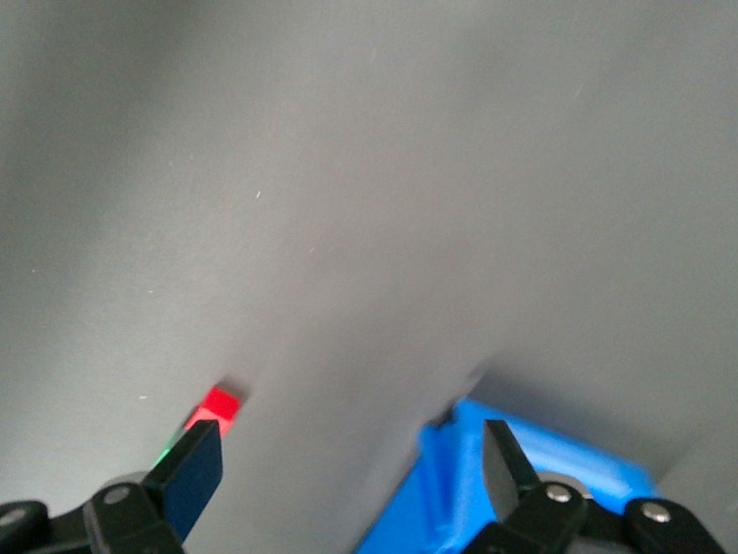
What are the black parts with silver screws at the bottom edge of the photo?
They are the fingers of the gripper that the camera is mounted on.
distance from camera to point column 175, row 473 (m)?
Around 0.119 metres
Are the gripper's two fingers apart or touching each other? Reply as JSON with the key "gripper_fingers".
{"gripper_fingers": "apart"}
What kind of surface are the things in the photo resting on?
They are on a plain, smooth grey surface with a few small light specks on it.
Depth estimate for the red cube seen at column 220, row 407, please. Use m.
Around 0.483 metres
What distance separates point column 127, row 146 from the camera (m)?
Around 0.383 metres
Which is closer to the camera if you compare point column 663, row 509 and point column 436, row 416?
Point column 663, row 509
